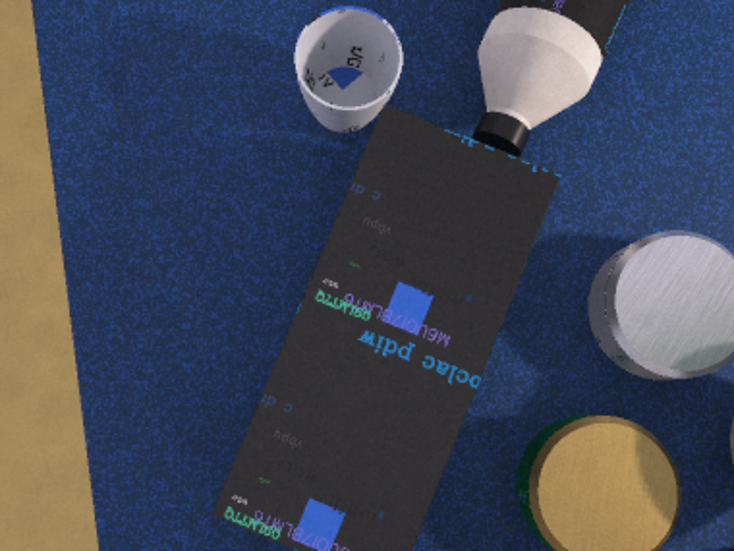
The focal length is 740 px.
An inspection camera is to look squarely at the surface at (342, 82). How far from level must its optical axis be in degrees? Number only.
90
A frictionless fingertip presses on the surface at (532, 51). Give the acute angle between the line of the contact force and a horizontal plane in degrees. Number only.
55
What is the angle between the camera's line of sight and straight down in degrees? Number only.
11
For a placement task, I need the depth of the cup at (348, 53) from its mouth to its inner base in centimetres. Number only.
5.4
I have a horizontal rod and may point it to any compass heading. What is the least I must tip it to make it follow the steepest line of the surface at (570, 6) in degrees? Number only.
2
